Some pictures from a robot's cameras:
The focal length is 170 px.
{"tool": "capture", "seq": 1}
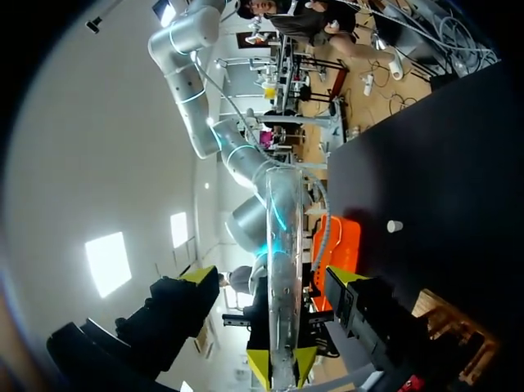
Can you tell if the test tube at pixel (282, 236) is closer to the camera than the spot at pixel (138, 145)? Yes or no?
yes

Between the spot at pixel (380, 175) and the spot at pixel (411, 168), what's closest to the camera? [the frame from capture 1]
The spot at pixel (411, 168).

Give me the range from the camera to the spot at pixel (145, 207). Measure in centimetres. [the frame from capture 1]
That's 194.1 centimetres.

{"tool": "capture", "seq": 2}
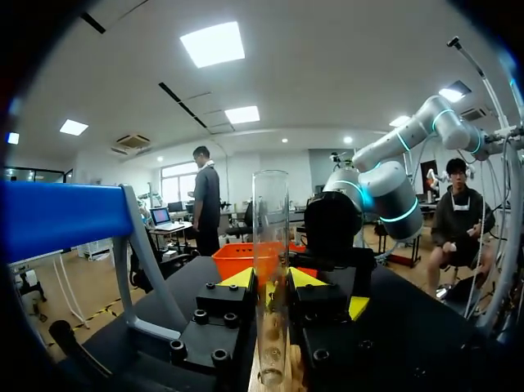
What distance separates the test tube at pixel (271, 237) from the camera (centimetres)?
Maybe 9.1 centimetres.

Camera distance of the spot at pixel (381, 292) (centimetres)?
Depth: 31.2 centimetres.

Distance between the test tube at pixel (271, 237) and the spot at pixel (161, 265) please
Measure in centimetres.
Straight line: 112.6 centimetres.

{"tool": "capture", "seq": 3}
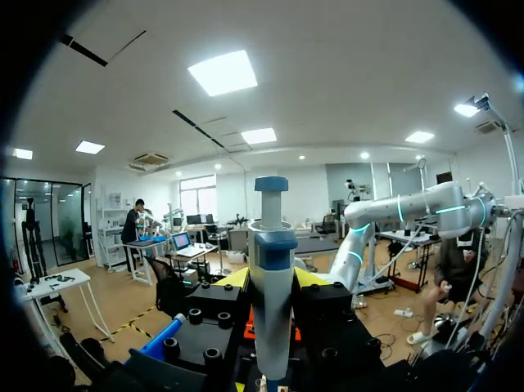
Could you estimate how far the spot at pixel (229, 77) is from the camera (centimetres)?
Roughly 138.1 centimetres from the viewpoint.

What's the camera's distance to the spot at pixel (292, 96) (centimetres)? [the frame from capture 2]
Estimated at 245.2 centimetres.

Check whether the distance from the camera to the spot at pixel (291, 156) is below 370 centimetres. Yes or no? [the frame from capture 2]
no

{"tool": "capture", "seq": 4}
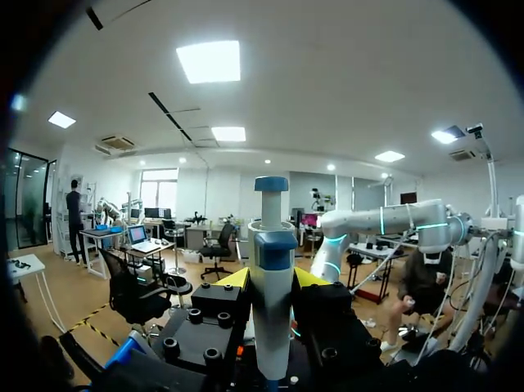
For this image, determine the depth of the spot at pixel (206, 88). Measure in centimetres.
Roughly 162.6 centimetres from the viewpoint.

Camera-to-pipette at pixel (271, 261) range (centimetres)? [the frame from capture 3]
Approximately 8.1 centimetres.

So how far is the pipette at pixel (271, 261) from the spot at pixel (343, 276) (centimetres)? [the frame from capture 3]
Straight line: 49.9 centimetres.

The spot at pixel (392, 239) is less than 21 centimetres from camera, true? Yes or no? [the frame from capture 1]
no

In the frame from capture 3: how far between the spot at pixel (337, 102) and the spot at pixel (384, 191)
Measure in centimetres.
Somewhere around 444.3 centimetres.

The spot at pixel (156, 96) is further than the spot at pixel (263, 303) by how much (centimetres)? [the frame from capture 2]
The spot at pixel (156, 96) is farther by 166.8 centimetres.

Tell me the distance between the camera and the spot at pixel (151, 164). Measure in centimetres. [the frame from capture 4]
Around 435.7 centimetres.

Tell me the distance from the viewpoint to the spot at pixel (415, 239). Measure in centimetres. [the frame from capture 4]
I'd estimate 238.9 centimetres.

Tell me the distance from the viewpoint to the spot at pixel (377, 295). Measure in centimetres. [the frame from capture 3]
Maybe 174.8 centimetres.

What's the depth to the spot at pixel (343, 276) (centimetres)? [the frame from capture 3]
47.6 centimetres, roughly.

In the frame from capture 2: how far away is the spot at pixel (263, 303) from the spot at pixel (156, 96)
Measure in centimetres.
It comes to 287.7 centimetres.

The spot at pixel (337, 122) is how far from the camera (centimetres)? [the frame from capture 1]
Estimated at 189.8 centimetres.

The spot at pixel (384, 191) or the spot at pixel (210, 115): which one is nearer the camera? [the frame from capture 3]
Going with the spot at pixel (210, 115).

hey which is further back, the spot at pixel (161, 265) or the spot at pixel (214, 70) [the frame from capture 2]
The spot at pixel (214, 70) is the farther one.

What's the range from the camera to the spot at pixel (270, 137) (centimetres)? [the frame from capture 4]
Depth: 322.6 centimetres.

